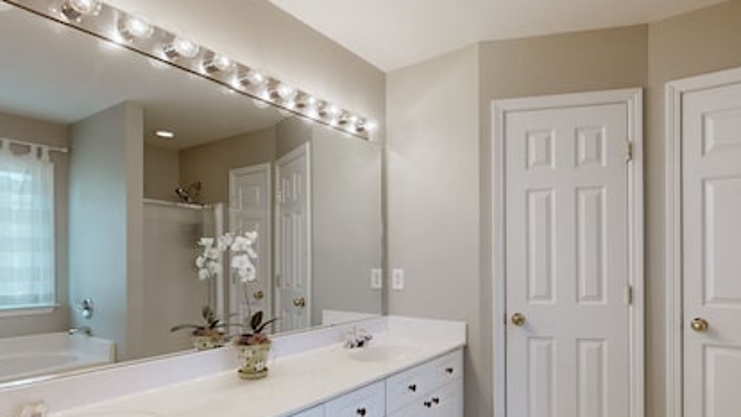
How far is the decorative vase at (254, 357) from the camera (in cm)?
167.5
